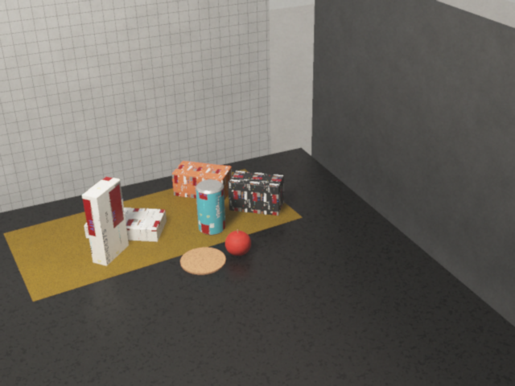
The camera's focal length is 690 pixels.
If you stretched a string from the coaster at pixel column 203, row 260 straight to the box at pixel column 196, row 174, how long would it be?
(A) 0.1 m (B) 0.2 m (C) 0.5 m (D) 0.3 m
D
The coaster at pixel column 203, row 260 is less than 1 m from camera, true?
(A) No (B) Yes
A
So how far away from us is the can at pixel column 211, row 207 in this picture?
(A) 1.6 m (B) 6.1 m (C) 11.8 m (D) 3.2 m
A
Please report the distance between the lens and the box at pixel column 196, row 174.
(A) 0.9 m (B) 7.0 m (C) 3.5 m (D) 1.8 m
D
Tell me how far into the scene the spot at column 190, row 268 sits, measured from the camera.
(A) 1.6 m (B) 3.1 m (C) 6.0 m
A
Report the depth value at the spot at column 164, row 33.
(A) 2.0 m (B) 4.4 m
A
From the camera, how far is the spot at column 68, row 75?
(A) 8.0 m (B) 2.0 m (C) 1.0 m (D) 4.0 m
B
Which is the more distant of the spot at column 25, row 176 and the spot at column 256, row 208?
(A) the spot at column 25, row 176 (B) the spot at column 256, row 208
A
